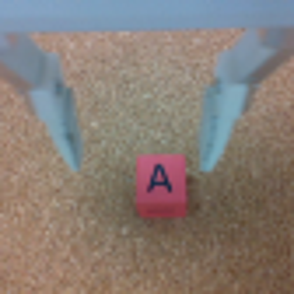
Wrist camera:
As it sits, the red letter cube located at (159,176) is 3.3 cm tall.
